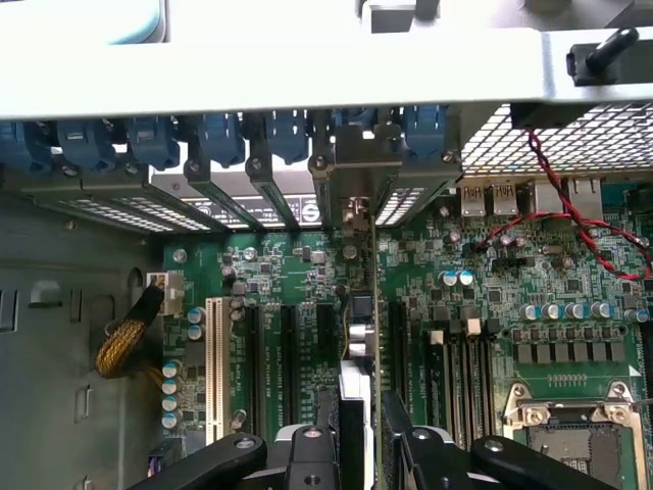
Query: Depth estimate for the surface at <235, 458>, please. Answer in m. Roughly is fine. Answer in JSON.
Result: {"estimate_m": 0.09}
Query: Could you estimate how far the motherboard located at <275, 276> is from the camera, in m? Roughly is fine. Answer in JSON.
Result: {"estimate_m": 0.24}
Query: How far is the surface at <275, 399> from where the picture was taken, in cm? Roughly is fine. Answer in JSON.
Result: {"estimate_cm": 23}
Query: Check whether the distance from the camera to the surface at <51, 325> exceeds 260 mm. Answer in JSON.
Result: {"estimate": false}
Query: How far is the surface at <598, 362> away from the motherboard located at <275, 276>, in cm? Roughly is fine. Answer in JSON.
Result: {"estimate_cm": 19}
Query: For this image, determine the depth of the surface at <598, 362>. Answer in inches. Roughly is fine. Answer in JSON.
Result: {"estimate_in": 9}
